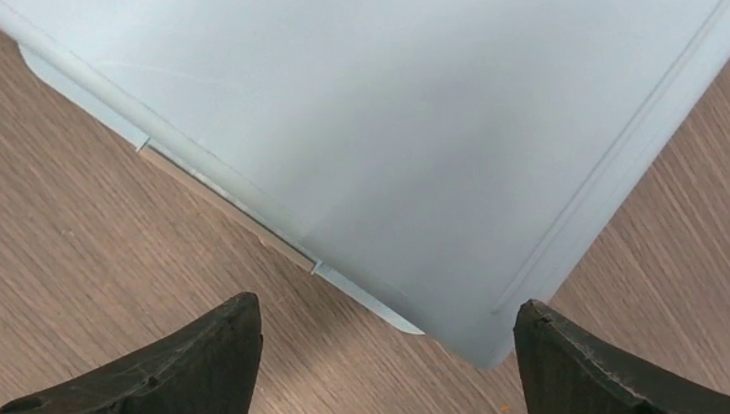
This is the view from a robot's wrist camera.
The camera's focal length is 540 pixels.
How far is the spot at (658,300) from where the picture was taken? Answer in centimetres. 24.7 centimetres
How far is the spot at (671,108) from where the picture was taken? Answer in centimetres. 15.7 centimetres
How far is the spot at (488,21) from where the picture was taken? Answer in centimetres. 15.0 centimetres
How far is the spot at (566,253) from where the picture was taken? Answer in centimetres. 15.7 centimetres
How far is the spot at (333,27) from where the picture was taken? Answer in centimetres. 14.5 centimetres
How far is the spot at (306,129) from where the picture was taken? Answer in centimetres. 14.7 centimetres
